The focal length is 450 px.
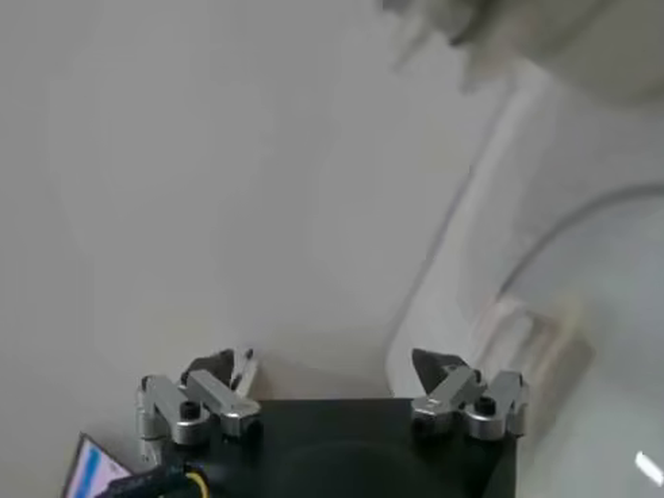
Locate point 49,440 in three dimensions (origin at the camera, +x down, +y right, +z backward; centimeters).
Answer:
(37.4, -55.4, -82.1)

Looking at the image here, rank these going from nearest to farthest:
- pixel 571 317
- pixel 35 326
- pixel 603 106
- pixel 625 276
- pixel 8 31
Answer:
pixel 625 276
pixel 571 317
pixel 603 106
pixel 8 31
pixel 35 326

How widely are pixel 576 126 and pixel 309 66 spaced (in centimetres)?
38.0

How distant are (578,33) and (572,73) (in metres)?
0.05

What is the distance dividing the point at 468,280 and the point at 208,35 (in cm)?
51.0

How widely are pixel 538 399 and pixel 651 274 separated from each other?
0.12 meters

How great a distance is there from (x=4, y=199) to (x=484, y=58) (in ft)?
2.52

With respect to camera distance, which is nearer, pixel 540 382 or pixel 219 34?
pixel 540 382

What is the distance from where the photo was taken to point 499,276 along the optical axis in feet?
1.57

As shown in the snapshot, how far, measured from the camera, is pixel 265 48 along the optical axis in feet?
2.16

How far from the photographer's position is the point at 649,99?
13.95 inches

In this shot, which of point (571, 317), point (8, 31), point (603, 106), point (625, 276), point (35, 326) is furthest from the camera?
point (35, 326)

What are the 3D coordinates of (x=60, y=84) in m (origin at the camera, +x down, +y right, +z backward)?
(-0.258, -0.427, -0.665)

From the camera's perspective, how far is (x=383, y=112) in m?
0.68

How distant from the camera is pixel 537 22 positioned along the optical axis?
11.49 inches

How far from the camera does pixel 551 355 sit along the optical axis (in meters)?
0.31

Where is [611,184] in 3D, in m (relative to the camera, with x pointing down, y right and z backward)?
(-0.050, 0.217, -0.361)

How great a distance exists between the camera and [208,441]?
0.485 feet

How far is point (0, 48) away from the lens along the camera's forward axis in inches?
25.53

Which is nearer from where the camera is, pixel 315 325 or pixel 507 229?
pixel 507 229

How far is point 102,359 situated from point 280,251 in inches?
15.49

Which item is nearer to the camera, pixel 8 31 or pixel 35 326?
pixel 8 31

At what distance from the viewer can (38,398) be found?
2.627 ft
